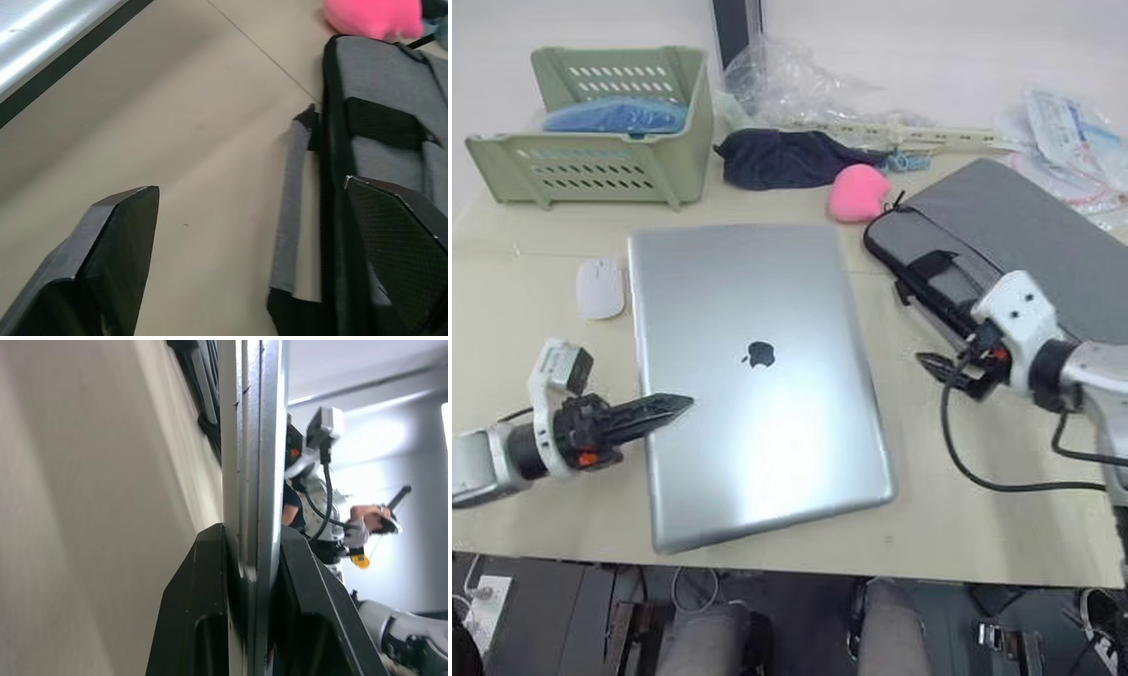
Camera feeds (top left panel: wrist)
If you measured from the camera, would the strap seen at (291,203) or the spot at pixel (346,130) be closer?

Closer: the strap seen at (291,203)

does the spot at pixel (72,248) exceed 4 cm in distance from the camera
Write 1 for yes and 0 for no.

1

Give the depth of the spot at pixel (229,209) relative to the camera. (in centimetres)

Close to 18.1 cm.

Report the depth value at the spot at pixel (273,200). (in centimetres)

I'd say 19.3 cm.

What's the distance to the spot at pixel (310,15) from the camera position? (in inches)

It's roughly 12.9 in from the lens.

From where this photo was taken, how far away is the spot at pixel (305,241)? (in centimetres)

I'd estimate 17.2 cm.

